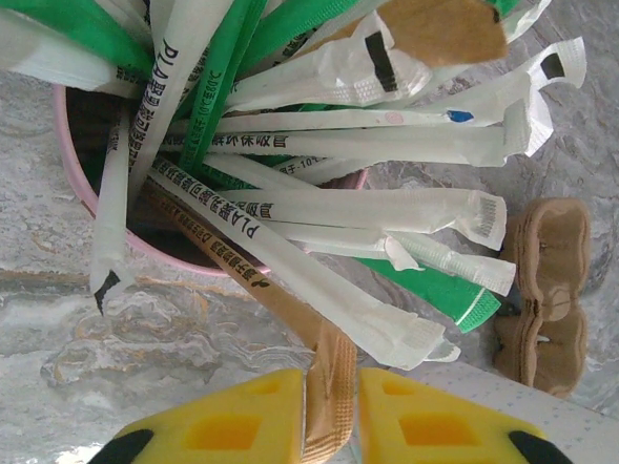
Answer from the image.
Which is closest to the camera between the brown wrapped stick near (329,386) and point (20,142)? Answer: the brown wrapped stick near (329,386)
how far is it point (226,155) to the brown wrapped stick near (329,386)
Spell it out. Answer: eleven centimetres
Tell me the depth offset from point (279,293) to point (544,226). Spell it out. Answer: thirty-three centimetres
